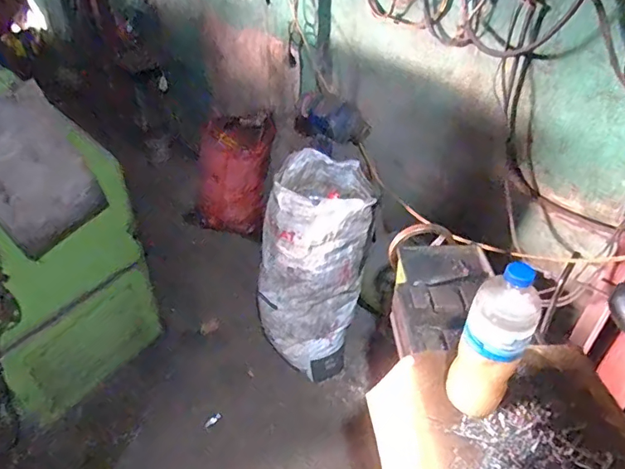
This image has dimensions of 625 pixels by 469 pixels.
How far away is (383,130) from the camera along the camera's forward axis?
1.925 meters

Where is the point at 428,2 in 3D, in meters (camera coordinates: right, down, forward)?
(0.369, -0.736, 1.535)

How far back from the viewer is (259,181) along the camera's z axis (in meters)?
2.384

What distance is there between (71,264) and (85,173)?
306 mm

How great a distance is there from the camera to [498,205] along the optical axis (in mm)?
1706

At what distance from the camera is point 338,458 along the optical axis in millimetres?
1598

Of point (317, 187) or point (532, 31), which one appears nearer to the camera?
point (532, 31)

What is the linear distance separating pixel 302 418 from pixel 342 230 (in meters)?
0.719

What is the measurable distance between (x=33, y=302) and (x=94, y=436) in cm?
47.9

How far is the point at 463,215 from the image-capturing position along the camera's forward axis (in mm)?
1812

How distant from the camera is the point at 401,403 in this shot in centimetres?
73.4

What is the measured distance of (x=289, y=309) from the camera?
5.411 ft

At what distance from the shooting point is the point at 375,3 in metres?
1.717

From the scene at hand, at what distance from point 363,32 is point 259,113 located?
0.711 metres

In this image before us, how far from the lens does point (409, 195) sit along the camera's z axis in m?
1.974

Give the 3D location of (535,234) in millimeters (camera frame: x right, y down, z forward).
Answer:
(769, 1, 1668)

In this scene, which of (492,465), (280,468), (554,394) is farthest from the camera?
(280,468)

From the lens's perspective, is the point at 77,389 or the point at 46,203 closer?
the point at 46,203

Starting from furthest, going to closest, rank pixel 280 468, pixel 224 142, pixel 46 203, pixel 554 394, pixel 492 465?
pixel 224 142 > pixel 280 468 > pixel 46 203 > pixel 554 394 > pixel 492 465

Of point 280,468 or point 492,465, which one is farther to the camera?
point 280,468

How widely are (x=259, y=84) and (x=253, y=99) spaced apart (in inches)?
3.89

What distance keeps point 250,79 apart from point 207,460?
1628 mm

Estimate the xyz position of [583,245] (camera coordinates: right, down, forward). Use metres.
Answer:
(0.874, 0.036, 1.560)
